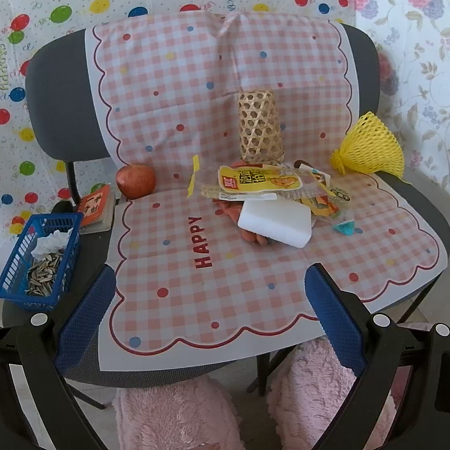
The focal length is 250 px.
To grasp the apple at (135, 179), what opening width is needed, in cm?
7.8cm

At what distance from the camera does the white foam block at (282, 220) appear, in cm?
32.4cm

